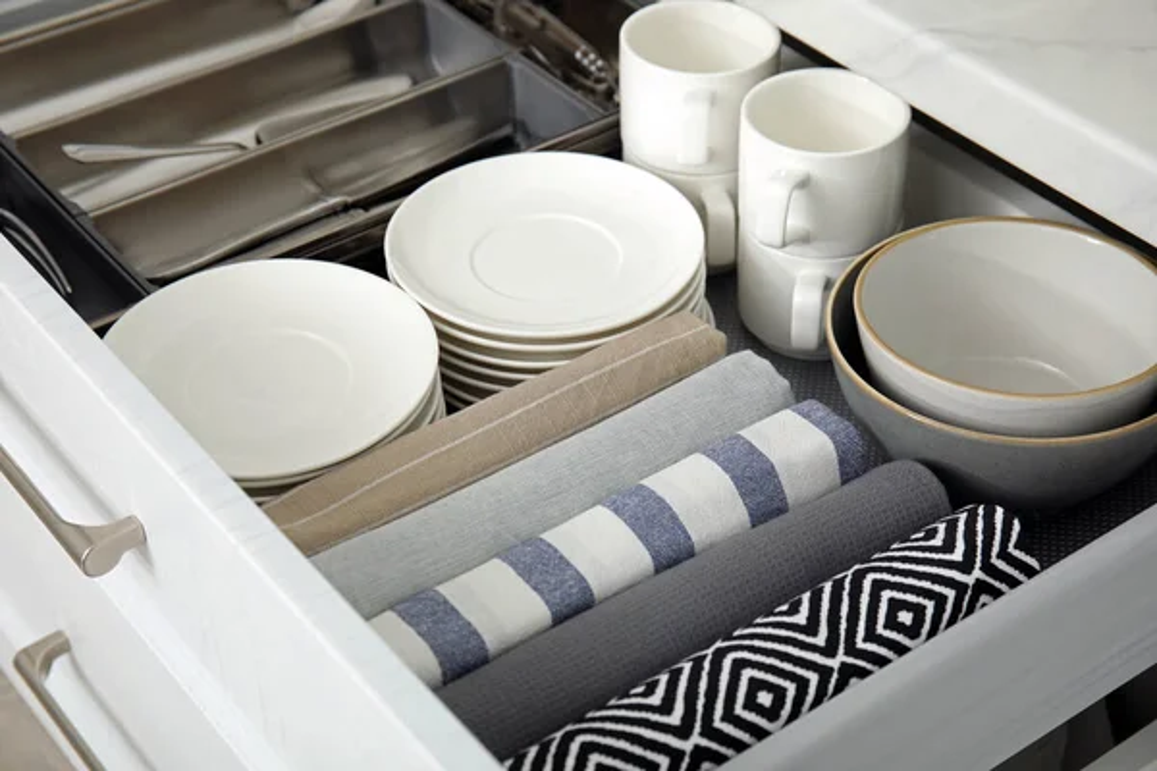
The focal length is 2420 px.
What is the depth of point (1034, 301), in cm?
111.7
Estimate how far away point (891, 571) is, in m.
0.949
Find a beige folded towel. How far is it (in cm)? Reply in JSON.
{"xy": [496, 432], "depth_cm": 102.7}
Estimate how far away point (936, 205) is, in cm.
118.6
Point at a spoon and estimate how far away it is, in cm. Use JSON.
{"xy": [261, 132], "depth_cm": 129.8}
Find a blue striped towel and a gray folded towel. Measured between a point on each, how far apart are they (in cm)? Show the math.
Blue striped towel: pixel (625, 540), depth ≈ 97.2 cm
Gray folded towel: pixel (689, 608), depth ≈ 94.5 cm
Gap in the image plane ≈ 3.5 cm
Depth gap = 97.2 − 94.5 = 2.7 cm
Straight-line distance = √(gap in the image plane² + depth gap²) = √(3.5² + 2.7²) = 4.4 cm
